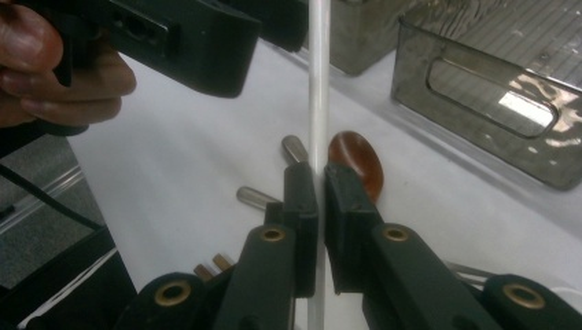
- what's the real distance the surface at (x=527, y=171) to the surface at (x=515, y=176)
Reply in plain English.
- Roughly 0.8cm in a straight line.
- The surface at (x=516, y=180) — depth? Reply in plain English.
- 21.4cm from the camera.
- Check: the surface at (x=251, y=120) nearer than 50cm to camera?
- yep
